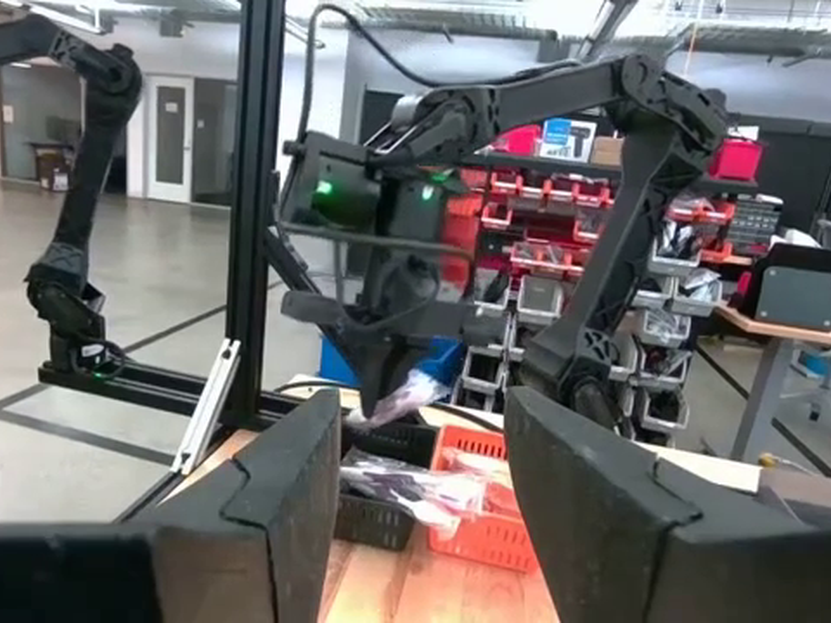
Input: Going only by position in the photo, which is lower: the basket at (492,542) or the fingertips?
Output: the basket at (492,542)
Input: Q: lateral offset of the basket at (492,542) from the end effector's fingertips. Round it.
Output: right by 9 centimeters
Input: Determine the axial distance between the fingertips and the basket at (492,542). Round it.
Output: 27 centimeters
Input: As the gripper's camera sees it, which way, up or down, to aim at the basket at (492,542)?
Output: down
